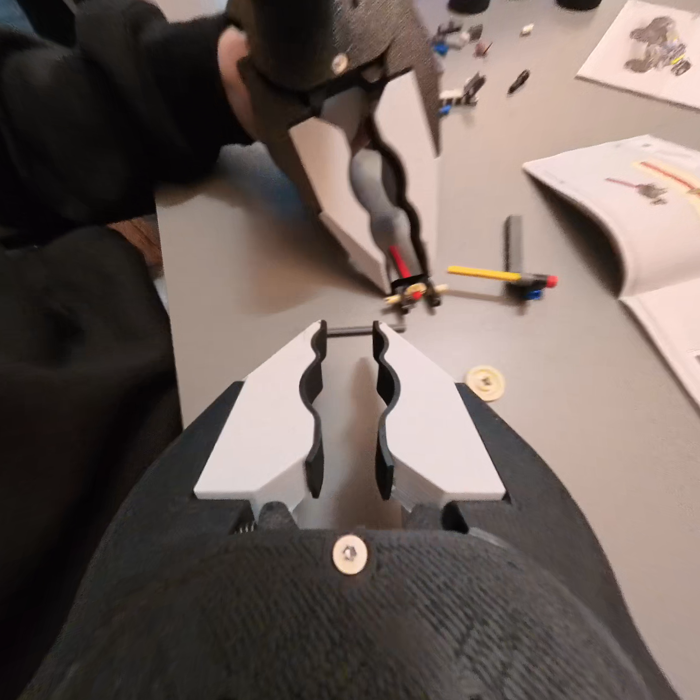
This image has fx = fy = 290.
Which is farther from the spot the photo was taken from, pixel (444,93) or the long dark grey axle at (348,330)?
pixel (444,93)
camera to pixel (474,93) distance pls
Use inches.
9.9 in
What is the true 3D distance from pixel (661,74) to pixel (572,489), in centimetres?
36.5 cm
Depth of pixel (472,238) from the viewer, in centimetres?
20.7 cm
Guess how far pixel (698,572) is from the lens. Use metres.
0.133 m
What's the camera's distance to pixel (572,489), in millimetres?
148 mm
